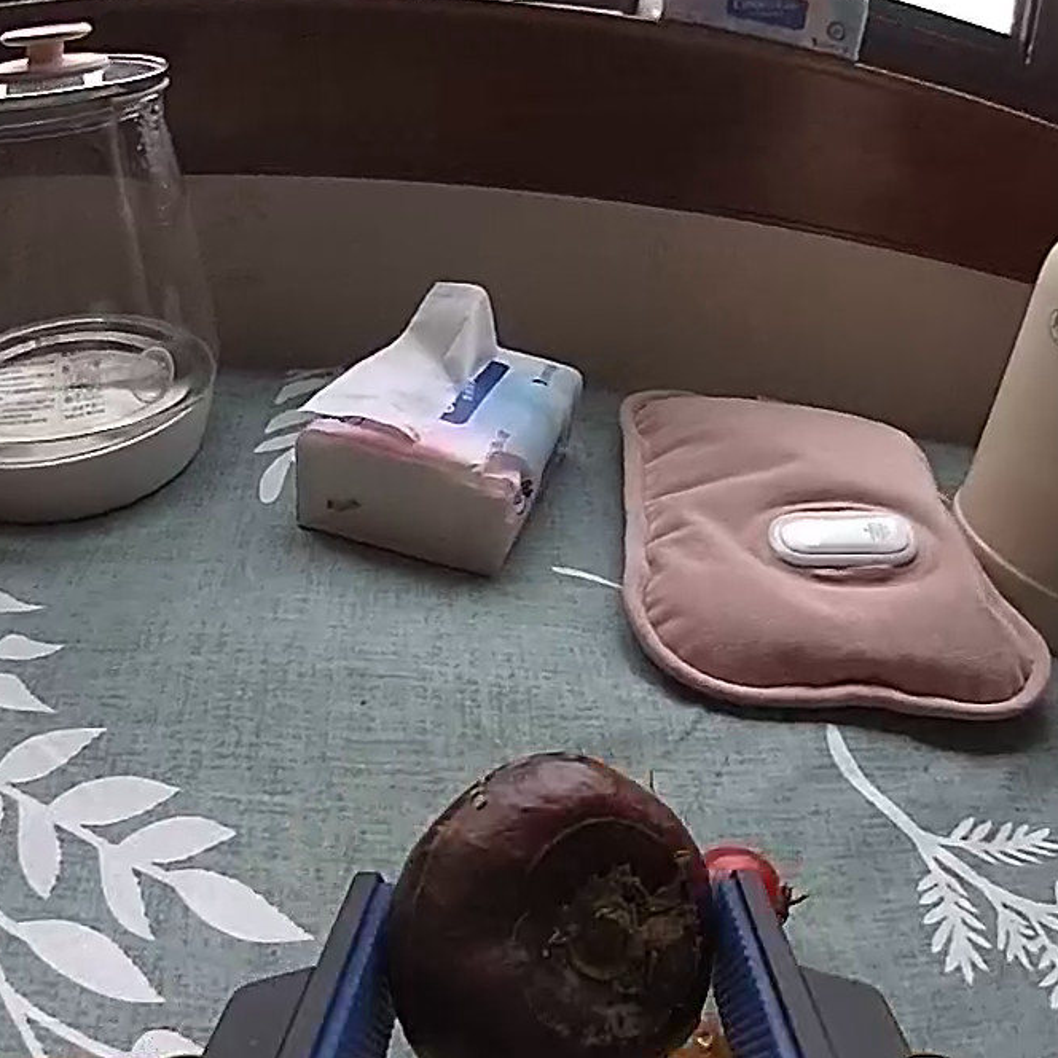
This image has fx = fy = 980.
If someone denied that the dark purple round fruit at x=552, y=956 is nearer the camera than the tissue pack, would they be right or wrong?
wrong

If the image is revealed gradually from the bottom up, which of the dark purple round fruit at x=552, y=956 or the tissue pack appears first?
the dark purple round fruit

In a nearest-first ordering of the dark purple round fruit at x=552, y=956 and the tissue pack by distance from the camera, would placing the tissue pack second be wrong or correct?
correct

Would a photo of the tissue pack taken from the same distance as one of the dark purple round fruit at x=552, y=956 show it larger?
yes

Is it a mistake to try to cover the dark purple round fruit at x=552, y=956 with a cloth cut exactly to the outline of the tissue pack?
no

